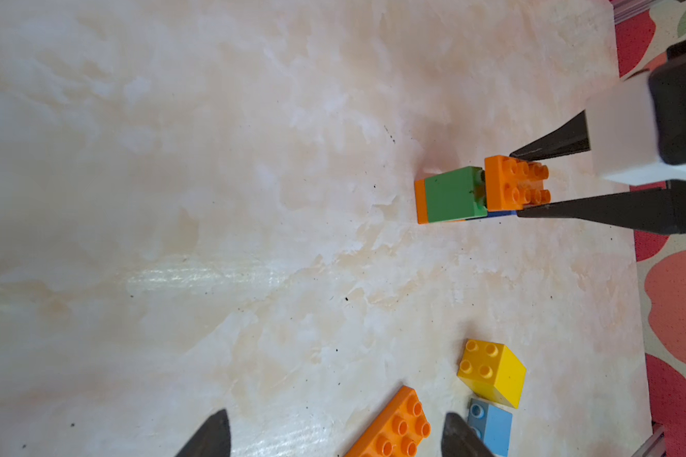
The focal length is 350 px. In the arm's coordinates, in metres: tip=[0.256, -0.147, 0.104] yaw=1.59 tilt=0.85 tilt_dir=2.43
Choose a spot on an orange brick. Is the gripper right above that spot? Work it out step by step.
Orange brick: pixel (385, 447)
Spot straight below the gripper: (220, 363)
Error right in the image ≈ 0.099 m
Error up in the image ≈ -0.058 m
Image right, in the arm's axes = (cos(yaw), sin(yaw)) = (cos(1.59), sin(1.59)) = (-0.019, 1.000)
Image up, in the arm's axes = (-sin(yaw), cos(yaw)) = (-1.000, -0.019)
Move = error right × image right + error up × image up = 0.099 × (-0.019, 1.000) + (-0.058) × (-1.000, -0.019) = (0.056, 0.100) m
New position = tip + move = (0.256, -0.147) + (0.056, 0.100) = (0.312, -0.047) m
Distance to move = √(0.056² + 0.100²) = 0.115 m
Lined up (within 0.02 m)? 0.115 ≥ 0.02, so no
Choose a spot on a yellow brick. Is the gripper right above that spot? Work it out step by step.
Yellow brick: pixel (492, 372)
Spot straight below the gripper: (220, 363)
Error right in the image ≈ 0.195 m
Error up in the image ≈ -0.027 m
Image right, in the arm's axes = (cos(yaw), sin(yaw)) = (cos(1.59), sin(1.59)) = (-0.019, 1.000)
Image up, in the arm's axes = (-sin(yaw), cos(yaw)) = (-1.000, -0.019)
Move = error right × image right + error up × image up = 0.195 × (-0.019, 1.000) + (-0.027) × (-1.000, -0.019) = (0.023, 0.196) m
New position = tip + move = (0.256, -0.147) + (0.023, 0.196) = (0.279, 0.049) m
Distance to move = √(0.023² + 0.196²) = 0.197 m
Lined up (within 0.02 m)? 0.197 ≥ 0.02, so no
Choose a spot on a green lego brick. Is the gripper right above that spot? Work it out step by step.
Green lego brick: pixel (454, 189)
Spot straight below the gripper: (220, 363)
Error right in the image ≈ 0.142 m
Error up in the image ≈ 0.094 m
Image right, in the arm's axes = (cos(yaw), sin(yaw)) = (cos(1.59), sin(1.59)) = (-0.019, 1.000)
Image up, in the arm's axes = (-sin(yaw), cos(yaw)) = (-1.000, -0.019)
Move = error right × image right + error up × image up = 0.142 × (-0.019, 1.000) + 0.094 × (-1.000, -0.019) = (-0.097, 0.140) m
New position = tip + move = (0.256, -0.147) + (-0.097, 0.140) = (0.159, -0.007) m
Distance to move = √((-0.097)² + 0.140²) = 0.170 m
Lined up (within 0.02 m)? 0.170 ≥ 0.02, so no
